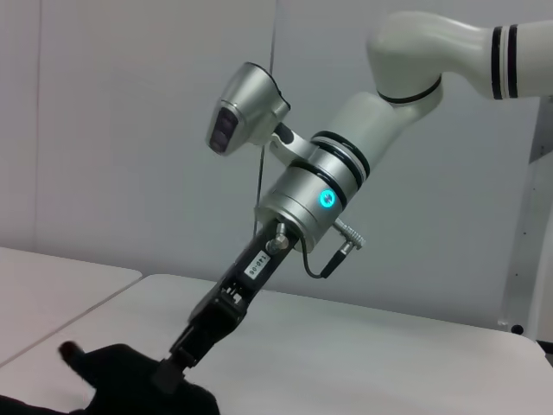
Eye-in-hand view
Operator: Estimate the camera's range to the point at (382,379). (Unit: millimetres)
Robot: 570 mm
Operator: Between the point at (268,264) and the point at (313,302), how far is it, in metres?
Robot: 0.382 m
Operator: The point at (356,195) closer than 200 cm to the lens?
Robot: yes
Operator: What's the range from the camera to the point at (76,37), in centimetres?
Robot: 82.3 cm
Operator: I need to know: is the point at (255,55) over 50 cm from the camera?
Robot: yes
